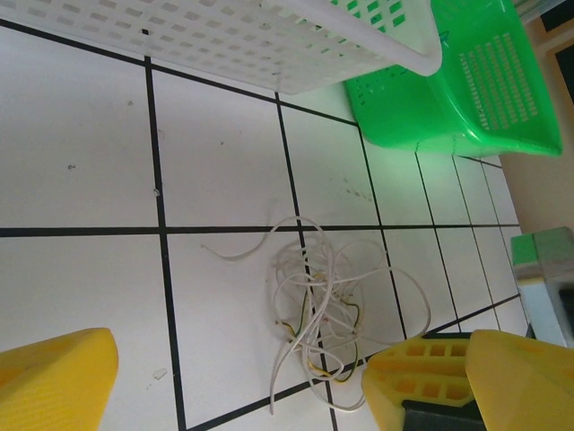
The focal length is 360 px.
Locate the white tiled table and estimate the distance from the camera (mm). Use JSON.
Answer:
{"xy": [81, 162], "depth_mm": 170}

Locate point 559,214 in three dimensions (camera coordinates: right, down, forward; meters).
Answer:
(0.459, -0.006, 0.589)

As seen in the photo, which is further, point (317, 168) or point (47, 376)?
point (317, 168)

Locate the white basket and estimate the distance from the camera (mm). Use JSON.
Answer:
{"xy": [270, 36], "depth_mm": 177}

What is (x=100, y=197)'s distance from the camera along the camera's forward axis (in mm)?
171

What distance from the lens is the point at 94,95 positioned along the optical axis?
0.599 ft

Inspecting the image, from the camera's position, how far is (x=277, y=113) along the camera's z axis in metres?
0.27

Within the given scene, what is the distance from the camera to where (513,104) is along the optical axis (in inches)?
19.96

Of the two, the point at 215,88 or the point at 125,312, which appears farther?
the point at 215,88

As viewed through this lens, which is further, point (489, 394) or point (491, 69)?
point (491, 69)

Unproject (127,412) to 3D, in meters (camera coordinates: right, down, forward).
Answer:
(-0.070, 0.086, 0.155)

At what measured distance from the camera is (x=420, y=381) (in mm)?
176

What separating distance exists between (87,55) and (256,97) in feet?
0.37

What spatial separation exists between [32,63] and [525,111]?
573mm

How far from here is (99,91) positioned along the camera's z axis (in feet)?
0.60

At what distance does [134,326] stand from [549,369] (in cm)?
15.8

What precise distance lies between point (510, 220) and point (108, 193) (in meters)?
0.58

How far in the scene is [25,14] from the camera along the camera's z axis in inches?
6.25

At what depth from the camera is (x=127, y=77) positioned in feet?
0.65
